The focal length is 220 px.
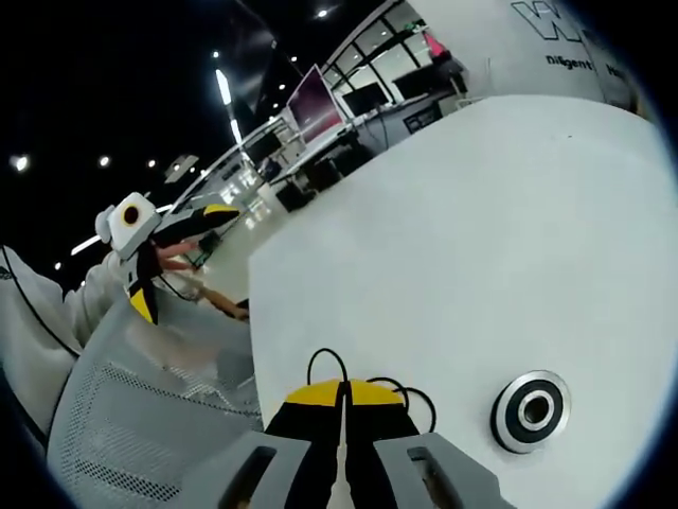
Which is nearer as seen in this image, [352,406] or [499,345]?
[352,406]

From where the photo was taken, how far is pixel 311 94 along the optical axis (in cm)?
56.1

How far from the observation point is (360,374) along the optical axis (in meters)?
0.149

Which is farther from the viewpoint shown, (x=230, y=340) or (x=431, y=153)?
(x=431, y=153)

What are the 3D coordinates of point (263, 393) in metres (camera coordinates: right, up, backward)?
(-0.075, -0.119, -0.182)

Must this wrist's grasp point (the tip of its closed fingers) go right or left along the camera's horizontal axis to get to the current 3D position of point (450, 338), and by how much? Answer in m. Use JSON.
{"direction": "right", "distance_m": 0.068}

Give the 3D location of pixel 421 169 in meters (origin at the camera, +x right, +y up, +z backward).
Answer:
(0.139, 0.176, -0.348)

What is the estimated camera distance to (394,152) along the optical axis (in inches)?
20.60

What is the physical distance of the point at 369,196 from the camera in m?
0.375

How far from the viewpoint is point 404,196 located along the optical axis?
0.308 metres

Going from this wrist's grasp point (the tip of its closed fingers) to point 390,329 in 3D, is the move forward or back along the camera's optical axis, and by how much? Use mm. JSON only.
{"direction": "forward", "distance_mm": 39}

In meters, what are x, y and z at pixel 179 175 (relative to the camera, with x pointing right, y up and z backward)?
(-3.428, 1.988, -3.512)

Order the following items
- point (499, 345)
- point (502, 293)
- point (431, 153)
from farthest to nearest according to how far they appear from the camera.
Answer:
1. point (431, 153)
2. point (502, 293)
3. point (499, 345)

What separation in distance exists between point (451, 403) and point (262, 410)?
0.522 ft

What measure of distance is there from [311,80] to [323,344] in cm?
73.0

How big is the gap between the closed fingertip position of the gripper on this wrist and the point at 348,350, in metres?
0.047

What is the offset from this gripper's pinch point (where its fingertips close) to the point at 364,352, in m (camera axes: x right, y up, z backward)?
(0.014, -0.001, -0.036)

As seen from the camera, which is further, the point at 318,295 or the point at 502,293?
the point at 318,295

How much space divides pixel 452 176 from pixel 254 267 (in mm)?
404

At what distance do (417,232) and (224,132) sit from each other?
16.190 ft

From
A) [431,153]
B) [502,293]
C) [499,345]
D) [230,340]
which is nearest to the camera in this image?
[499,345]

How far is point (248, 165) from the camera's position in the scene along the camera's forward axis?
4.331 m

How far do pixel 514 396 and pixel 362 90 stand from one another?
2777 mm

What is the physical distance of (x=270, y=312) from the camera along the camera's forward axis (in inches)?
11.01

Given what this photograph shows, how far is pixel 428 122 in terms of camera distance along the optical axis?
1.633 m

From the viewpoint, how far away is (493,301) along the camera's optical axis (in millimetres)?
129

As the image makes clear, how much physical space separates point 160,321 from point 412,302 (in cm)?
27.9
